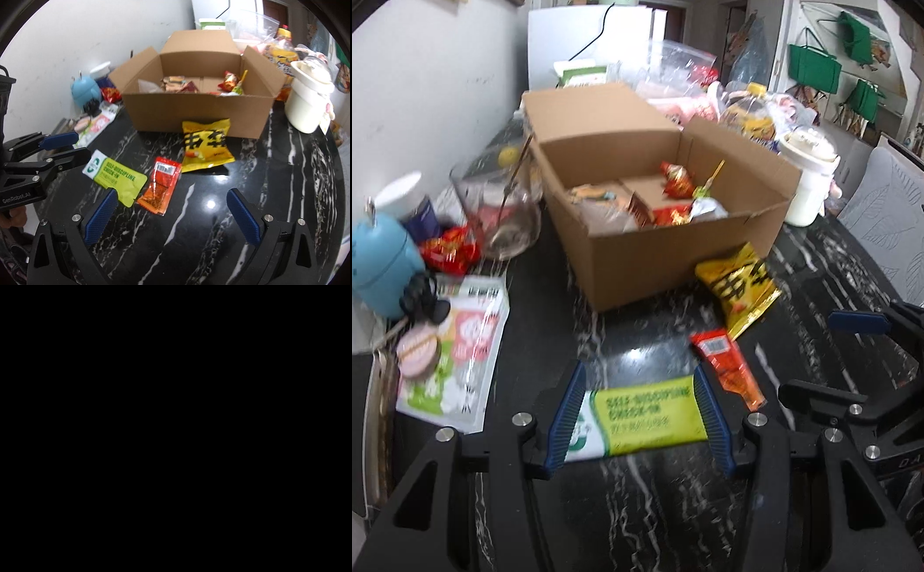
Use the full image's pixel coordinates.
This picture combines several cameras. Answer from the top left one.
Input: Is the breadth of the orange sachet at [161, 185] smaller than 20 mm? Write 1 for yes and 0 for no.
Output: 0
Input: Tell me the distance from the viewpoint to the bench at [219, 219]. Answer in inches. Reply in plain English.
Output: The estimated depth of the bench at [219, 219] from the camera is 5.7 in.
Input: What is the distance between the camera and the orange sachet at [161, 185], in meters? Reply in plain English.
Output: From the lens, the orange sachet at [161, 185] is about 0.176 m away.
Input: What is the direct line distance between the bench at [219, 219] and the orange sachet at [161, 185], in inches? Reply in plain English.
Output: A straight line from the bench at [219, 219] to the orange sachet at [161, 185] would be 3.5 in long.
